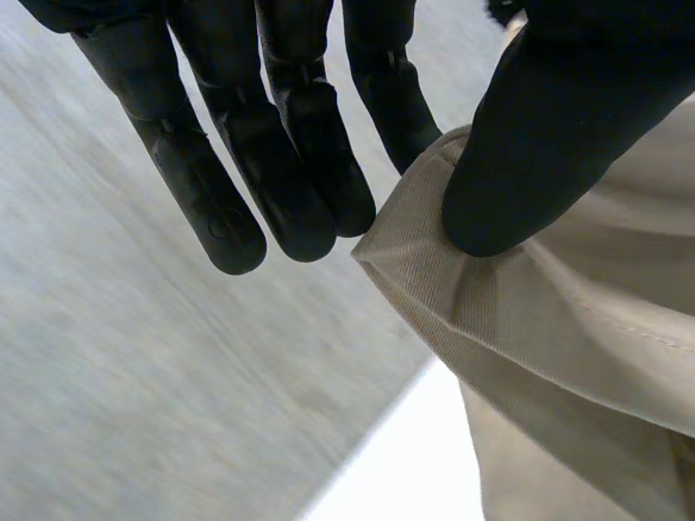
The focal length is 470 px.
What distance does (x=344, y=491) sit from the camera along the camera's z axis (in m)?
0.63

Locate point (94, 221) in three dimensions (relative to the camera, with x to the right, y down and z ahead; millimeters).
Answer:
(-326, -50, 610)

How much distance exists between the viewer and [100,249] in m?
0.61

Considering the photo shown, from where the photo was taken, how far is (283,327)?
68.0cm

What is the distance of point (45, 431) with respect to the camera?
0.54m

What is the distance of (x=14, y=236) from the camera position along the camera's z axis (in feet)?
1.88

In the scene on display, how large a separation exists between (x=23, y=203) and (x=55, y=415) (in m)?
0.26

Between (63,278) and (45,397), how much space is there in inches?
5.58

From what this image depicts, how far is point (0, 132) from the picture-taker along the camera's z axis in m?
0.59

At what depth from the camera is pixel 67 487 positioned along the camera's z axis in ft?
1.77

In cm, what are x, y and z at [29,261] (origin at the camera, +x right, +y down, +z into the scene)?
(-38.4, 0.1, 57.2)

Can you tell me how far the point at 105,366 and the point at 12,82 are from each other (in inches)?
14.96

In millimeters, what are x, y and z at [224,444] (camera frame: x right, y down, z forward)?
(-161, 241, 613)

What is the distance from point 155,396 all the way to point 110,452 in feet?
0.26

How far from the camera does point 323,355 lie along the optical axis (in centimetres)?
69.6

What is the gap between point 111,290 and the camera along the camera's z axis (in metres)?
0.60

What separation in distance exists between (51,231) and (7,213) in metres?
0.05

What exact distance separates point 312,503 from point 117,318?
0.36 metres
